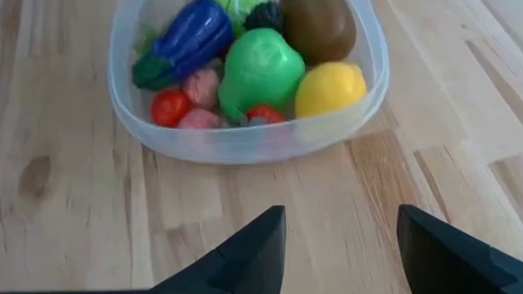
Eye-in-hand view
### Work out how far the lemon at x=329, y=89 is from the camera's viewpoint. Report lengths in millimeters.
205

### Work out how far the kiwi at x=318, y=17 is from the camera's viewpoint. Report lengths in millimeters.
225

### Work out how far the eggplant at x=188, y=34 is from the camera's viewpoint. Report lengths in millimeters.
206

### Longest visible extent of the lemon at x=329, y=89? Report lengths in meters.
0.044

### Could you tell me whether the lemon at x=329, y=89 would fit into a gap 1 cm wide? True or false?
false

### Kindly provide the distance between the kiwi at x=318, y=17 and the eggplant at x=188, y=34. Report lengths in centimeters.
8.2

